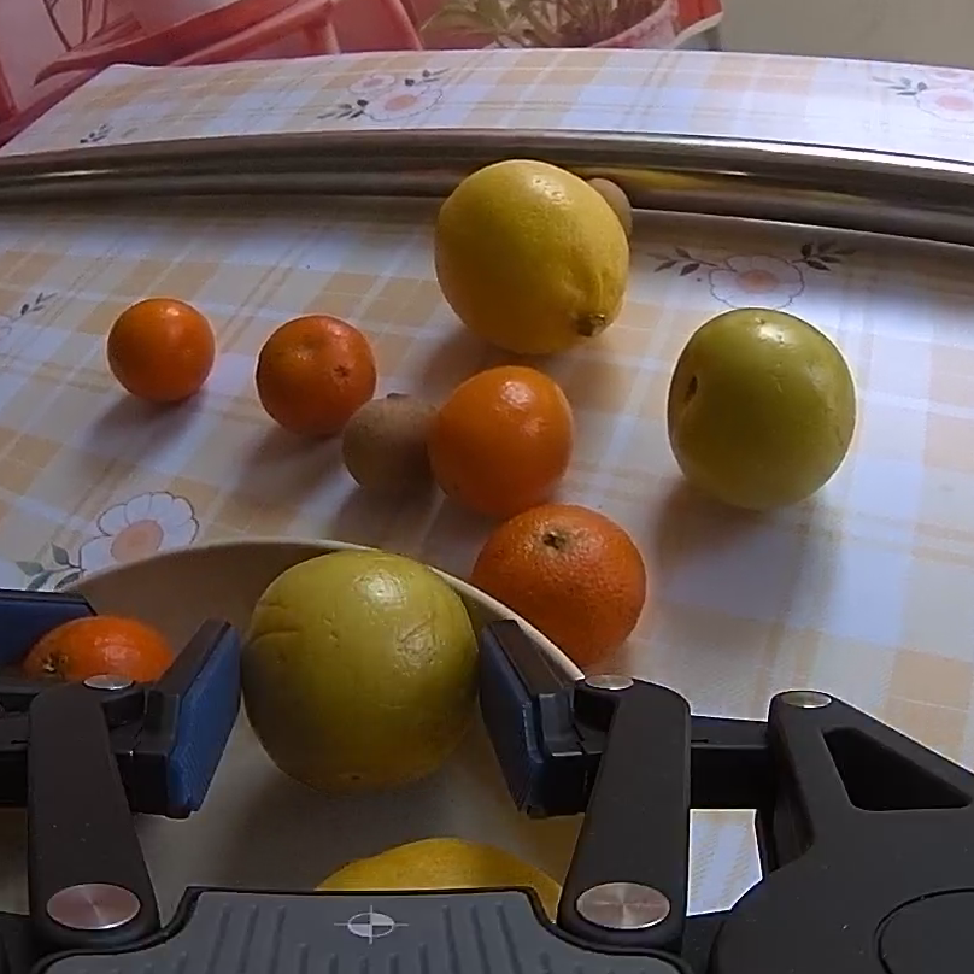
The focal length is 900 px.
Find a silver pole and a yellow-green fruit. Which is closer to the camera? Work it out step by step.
Silver pole: pixel (686, 174), depth ≈ 28.0 cm
Yellow-green fruit: pixel (532, 250), depth ≈ 23.7 cm
Depths: 23.7 < 28.0
Closer: yellow-green fruit
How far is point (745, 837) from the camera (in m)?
0.152
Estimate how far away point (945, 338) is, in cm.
22.3
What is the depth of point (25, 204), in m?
0.478
